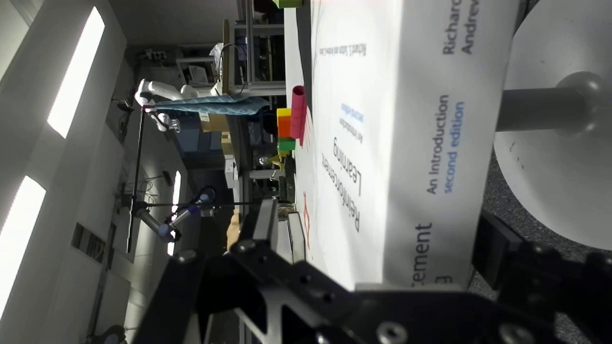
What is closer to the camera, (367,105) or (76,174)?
(367,105)

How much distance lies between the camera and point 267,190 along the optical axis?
4135 mm

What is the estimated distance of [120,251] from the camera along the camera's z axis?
145.24 inches

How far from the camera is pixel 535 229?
0.997m

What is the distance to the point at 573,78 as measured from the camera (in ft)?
2.512

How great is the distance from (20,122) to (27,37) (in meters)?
0.620

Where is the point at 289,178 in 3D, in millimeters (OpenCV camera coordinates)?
(-37, 25, 1084)

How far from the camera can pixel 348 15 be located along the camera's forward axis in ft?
0.491

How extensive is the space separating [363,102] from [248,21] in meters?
2.262

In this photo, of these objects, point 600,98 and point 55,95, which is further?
point 55,95

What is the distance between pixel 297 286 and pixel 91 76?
142.72 inches

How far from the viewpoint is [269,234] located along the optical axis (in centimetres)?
12.3

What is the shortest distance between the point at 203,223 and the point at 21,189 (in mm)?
3291

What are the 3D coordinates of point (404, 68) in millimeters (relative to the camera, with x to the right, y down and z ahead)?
(32, -32, 101)

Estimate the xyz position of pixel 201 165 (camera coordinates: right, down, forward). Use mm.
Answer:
(-1716, -103, 5638)

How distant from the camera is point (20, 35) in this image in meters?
2.653

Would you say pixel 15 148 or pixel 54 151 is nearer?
pixel 15 148

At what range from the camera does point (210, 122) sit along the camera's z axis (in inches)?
137.42

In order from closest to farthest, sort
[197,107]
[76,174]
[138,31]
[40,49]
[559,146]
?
[559,146] < [197,107] < [40,49] < [76,174] < [138,31]

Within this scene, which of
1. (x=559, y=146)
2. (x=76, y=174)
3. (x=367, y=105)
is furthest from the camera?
(x=76, y=174)

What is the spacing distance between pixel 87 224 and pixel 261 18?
287.9 cm

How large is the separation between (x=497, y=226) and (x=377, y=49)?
79mm

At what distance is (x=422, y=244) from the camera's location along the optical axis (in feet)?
0.397
